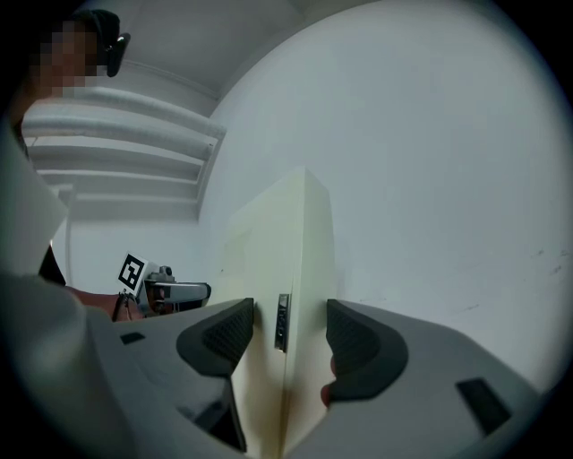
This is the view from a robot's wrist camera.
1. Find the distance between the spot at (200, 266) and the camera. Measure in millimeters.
911 millimeters
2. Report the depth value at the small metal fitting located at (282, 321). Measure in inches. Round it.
3 inches
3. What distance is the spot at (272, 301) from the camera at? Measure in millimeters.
94 millimeters
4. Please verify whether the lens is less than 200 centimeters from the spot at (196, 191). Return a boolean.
true
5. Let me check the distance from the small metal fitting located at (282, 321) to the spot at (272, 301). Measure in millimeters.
18 millimeters
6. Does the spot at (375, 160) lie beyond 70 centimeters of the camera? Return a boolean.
false
